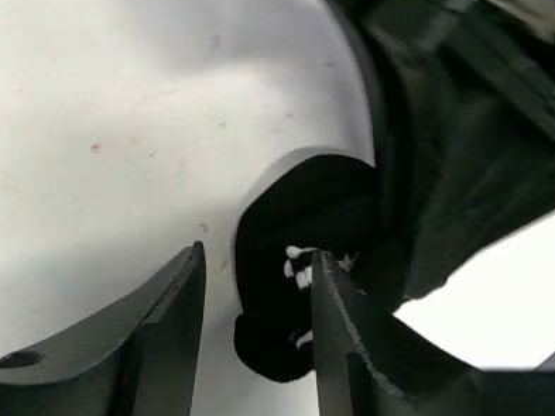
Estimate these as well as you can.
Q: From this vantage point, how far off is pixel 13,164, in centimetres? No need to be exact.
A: 15 centimetres
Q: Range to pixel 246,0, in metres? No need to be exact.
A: 0.20 metres
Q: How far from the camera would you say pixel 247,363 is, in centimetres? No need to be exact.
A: 19 centimetres
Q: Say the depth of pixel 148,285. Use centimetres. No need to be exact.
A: 11 centimetres
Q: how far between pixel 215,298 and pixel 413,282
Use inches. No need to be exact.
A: 3 inches
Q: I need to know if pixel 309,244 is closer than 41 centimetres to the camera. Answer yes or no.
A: yes
